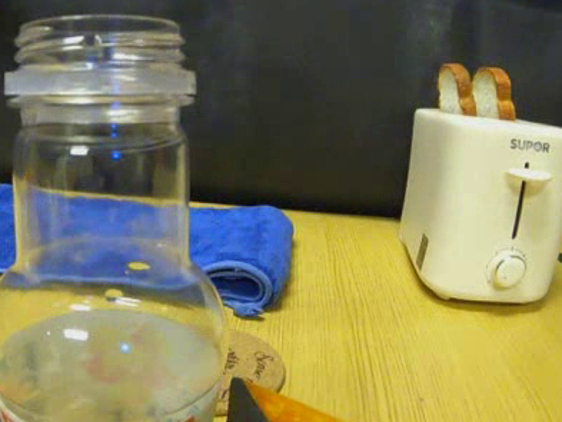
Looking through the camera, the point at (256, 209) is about 0.50 m away.
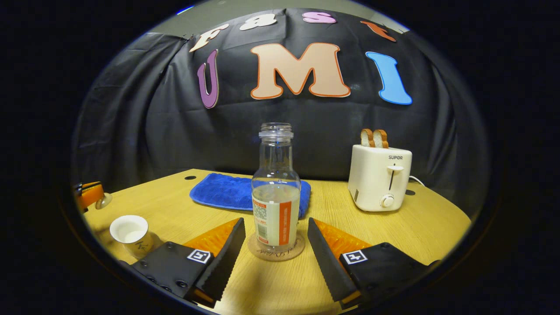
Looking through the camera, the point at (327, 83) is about 0.41 m away.
